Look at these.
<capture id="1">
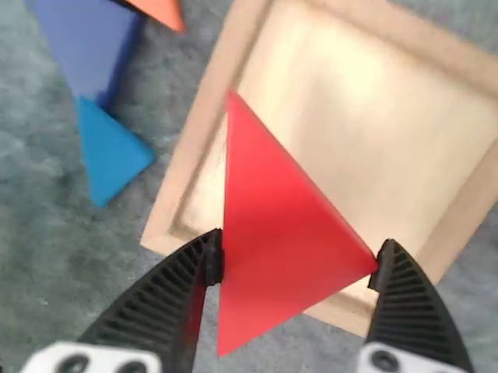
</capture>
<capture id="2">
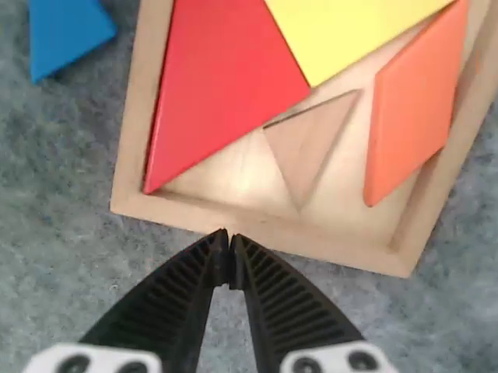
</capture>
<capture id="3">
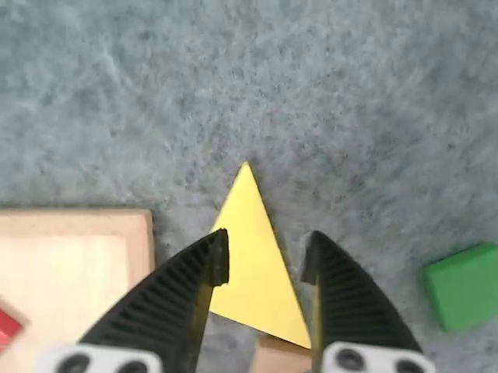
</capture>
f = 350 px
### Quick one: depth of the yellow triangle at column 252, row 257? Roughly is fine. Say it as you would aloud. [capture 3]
one hundred sixty-six millimetres

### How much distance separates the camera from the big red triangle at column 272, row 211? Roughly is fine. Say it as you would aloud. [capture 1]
one hundred nine millimetres

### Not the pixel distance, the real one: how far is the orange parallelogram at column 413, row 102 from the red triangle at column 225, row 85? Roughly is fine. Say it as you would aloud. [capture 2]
sixty-eight millimetres

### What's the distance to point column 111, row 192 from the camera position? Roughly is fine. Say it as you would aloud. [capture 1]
one hundred forty-eight millimetres

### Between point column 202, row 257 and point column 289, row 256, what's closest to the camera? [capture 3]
point column 202, row 257

